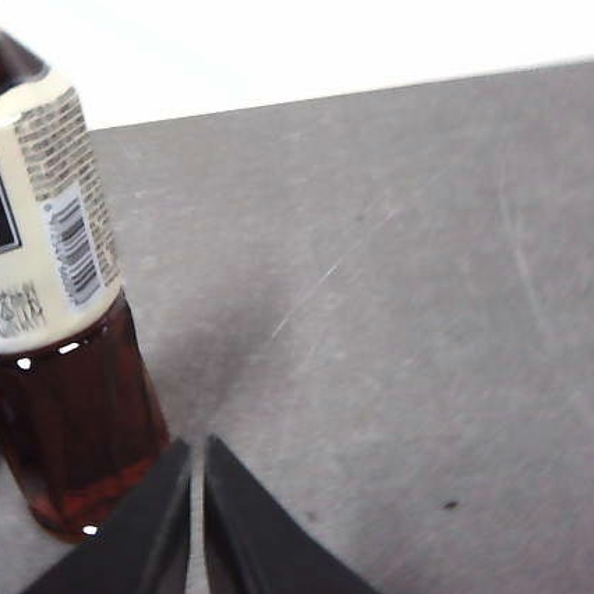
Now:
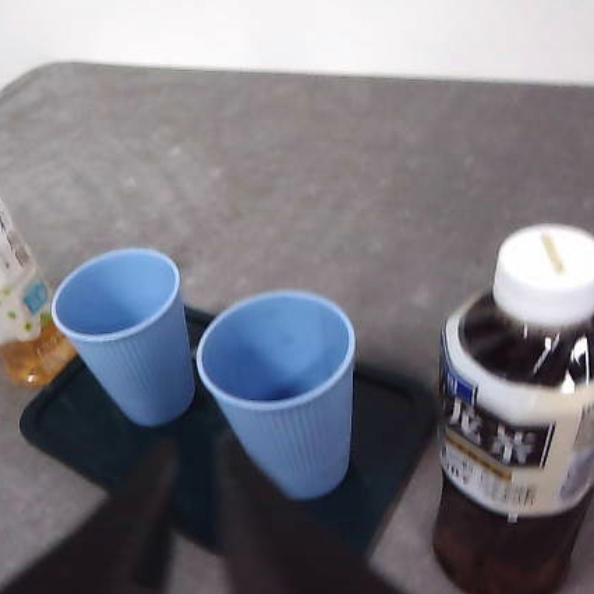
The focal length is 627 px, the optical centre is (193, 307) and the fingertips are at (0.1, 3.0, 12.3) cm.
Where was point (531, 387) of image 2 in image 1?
out of view
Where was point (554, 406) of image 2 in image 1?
out of view
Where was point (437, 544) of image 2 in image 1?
[31, 505]
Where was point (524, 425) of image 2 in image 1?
out of view
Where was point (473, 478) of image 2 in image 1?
out of view
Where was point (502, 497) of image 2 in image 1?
[7, 322]
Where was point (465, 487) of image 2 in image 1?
out of view
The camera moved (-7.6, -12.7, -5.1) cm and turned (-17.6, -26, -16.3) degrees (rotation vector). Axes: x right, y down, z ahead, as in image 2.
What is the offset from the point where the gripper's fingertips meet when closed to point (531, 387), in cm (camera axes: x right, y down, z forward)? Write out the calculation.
Match in image 1: out of view, so can't triangulate
Depth by eye ≈ 21.0 cm
Right of the camera = (x - centre x) × depth / focal length = (531 - 193) × 21.0 / 627 = 11.3 cm
Down from the camera = (y - centre y) × depth / focal length = (387 - 307) × 21.0 / 627 = 2.7 cm
Offset = (right, down, depth) - fingertips = (11.3, 2.7, 21.0) - (0.1, 3.0, 12.3) = (11.2, -0.3, 8.7) cm
Would the fingertips close on that exact spot? no
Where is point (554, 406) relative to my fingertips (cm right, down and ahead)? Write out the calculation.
Match in image 1: out of view, so can't triangulate
Depth by eye ≈ 21.0 cm
Right of the camera = (x - centre x) × depth / focal length = (554 - 193) × 21.0 / 627 = 12.1 cm
Down from the camera = (y - centre y) × depth / focal length = (406 - 307) × 21.0 / 627 = 3.3 cm
Offset = (right, down, depth) - fingertips = (12.1, 3.3, 21.0) - (0.1, 3.0, 12.3) = (12.0, 0.3, 8.7) cm
Would the fingertips close on that exact spot? no
